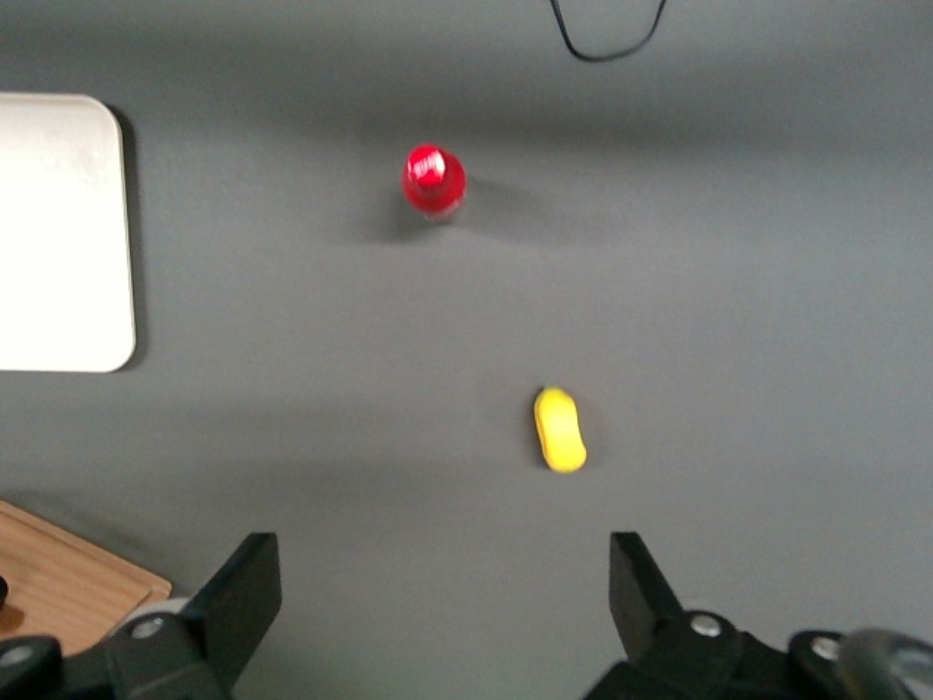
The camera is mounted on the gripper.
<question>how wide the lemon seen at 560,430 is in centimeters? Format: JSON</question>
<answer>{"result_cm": 4.2}</answer>
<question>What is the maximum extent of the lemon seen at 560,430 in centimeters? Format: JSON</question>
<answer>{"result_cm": 8.7}</answer>
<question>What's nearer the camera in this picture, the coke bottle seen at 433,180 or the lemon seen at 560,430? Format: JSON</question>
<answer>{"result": "coke bottle"}</answer>
